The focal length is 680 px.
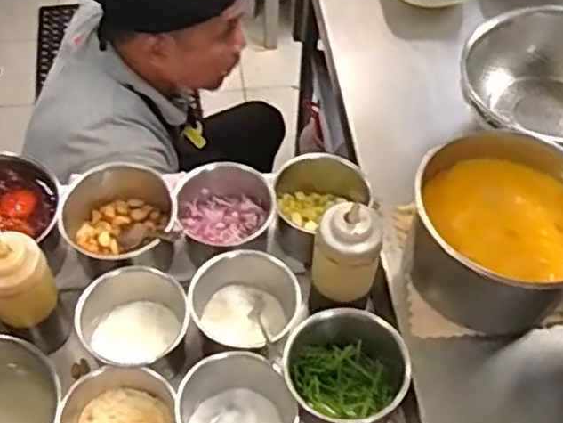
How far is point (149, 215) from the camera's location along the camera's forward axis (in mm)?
854

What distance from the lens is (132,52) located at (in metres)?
0.950

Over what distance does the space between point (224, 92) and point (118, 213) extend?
113.6cm

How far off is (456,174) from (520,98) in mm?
224

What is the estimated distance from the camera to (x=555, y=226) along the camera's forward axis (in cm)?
72.3

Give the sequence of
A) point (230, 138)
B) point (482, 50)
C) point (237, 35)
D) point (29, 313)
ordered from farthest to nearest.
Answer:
1. point (230, 138)
2. point (237, 35)
3. point (482, 50)
4. point (29, 313)

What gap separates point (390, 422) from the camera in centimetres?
72.2

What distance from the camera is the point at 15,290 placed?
2.163 feet

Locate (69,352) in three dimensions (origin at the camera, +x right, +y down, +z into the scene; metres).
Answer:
(-0.248, 0.165, 0.775)

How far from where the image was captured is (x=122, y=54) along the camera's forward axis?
3.165ft

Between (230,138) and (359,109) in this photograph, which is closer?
(359,109)

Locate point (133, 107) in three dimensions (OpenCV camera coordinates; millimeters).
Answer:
(-214, -150, 972)

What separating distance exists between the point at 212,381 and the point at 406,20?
66.0 centimetres

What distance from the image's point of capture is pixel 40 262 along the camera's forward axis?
66.9cm

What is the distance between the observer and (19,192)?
802 mm

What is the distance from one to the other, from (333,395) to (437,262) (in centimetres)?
18.2

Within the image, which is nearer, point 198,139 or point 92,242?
point 92,242

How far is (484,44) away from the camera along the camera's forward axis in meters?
0.890

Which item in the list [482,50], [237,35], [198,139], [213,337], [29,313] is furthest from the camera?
[198,139]

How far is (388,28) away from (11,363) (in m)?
0.731

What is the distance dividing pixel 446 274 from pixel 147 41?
49.8cm

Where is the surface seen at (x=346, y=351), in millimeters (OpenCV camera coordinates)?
(68, 150, 730)

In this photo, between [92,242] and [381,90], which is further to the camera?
[381,90]
